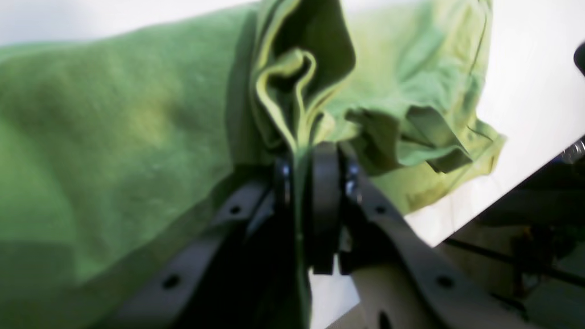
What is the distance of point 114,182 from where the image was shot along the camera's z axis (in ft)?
0.42

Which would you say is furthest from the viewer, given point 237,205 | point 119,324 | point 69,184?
point 69,184

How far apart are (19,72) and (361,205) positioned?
0.415ft

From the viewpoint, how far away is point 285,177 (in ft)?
0.32

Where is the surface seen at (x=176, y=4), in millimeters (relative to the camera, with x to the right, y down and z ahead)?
(-54, -75, 153)

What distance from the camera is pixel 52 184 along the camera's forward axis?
0.12 metres

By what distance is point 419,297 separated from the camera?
57 millimetres

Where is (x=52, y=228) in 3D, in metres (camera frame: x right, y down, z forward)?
(-0.092, 0.025, 0.123)

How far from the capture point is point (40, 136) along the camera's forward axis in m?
0.12

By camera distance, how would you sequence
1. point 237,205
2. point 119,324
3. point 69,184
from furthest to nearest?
point 69,184 > point 237,205 > point 119,324

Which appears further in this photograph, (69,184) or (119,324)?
(69,184)

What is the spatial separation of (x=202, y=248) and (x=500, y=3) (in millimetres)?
408

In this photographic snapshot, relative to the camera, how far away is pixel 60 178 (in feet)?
0.41

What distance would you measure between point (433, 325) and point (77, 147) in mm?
134

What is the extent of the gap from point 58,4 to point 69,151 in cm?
5.9

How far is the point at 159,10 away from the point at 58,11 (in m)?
0.04

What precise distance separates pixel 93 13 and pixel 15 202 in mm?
81

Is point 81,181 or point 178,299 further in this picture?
point 81,181

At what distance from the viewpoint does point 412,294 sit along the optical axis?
61 mm

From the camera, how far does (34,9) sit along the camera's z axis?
12.6cm

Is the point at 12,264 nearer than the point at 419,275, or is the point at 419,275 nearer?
the point at 419,275

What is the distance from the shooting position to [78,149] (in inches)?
4.90

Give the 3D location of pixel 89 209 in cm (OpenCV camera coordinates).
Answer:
(-8.0, 1.8, 12.7)
